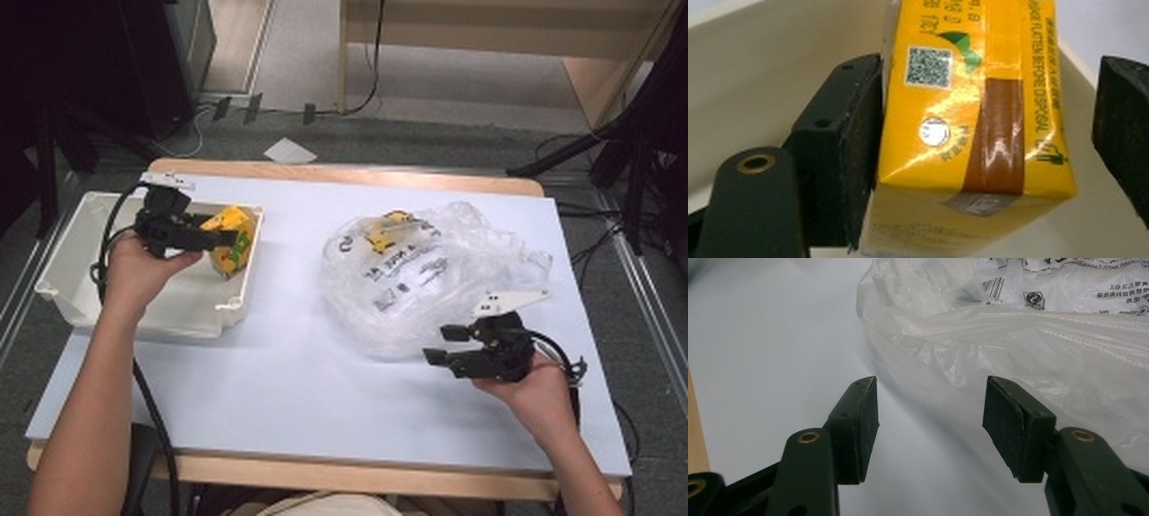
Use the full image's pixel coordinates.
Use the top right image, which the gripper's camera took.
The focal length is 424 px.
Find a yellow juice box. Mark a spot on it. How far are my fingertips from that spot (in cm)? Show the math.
Where the fingertips would meet: pixel (986, 89), depth ~ 11.2 cm
Yellow juice box: pixel (975, 90), depth ~ 9.1 cm
Forward = object depth - fingertip depth = 9.1 - 11.2 = -2.1 cm
Right of the fingertips ~ -0.4 cm
Down from the fingertips ~ 0.0 cm
Total distance = sqrt(forward**2 + right**2 + down**2) = sqrt((-2.1)**2 + (-0.4)**2 + 0.0**2) = 2.1 cm
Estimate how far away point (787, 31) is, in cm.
14.1
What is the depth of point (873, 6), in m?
0.158
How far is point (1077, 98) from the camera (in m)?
0.138
